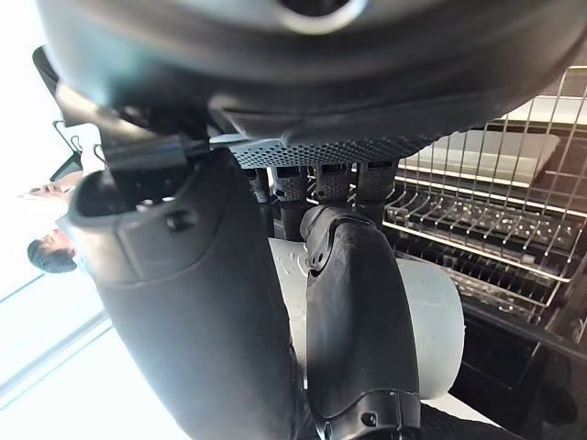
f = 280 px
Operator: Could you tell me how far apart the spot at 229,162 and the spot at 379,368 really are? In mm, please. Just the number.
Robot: 70
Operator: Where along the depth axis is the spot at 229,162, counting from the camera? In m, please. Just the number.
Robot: 0.060
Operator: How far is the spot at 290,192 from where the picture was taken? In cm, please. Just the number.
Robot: 13.8
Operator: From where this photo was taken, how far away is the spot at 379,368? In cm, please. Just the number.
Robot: 8.0
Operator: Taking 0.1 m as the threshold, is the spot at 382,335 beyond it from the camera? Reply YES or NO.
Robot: NO
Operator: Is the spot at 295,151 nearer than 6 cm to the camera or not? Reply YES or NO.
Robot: NO
